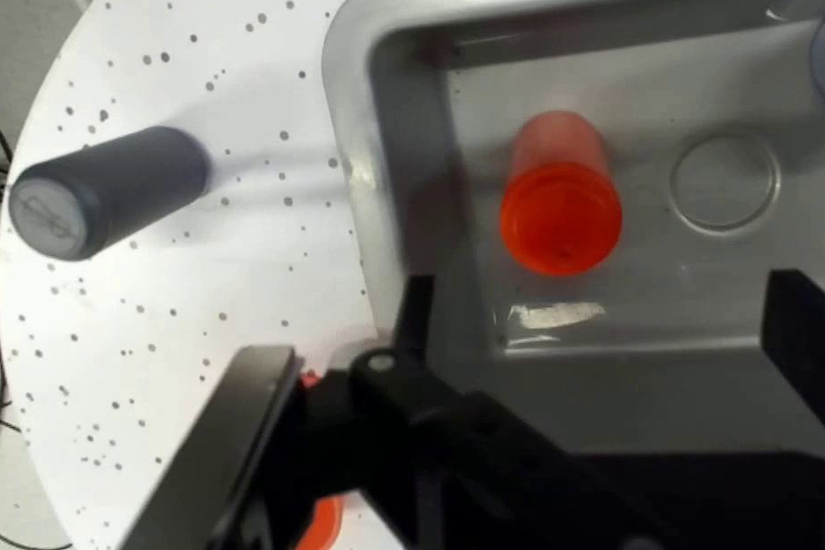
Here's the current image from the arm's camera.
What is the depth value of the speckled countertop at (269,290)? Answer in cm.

Looks like 23.3 centimetres.

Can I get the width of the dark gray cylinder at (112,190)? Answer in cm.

roughly 2.8 centimetres

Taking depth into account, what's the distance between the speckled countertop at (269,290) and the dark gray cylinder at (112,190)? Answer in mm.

It's about 68 millimetres.

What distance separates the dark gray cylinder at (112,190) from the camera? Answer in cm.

It's roughly 17.8 centimetres from the lens.

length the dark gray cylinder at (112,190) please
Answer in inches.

2.3 inches or so.

